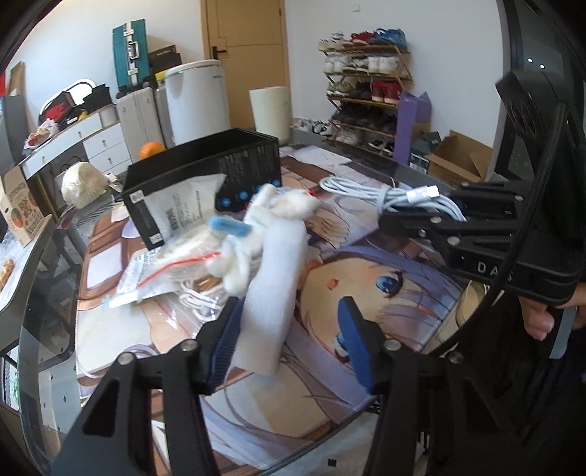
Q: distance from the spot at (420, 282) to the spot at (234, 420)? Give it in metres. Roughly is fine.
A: around 0.17m
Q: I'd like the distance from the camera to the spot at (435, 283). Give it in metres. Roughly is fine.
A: around 0.16m
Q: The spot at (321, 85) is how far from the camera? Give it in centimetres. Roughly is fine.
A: around 187cm
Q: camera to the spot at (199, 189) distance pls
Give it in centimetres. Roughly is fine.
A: around 18cm
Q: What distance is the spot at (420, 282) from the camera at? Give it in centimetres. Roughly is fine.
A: around 16cm
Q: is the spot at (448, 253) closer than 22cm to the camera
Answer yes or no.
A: yes
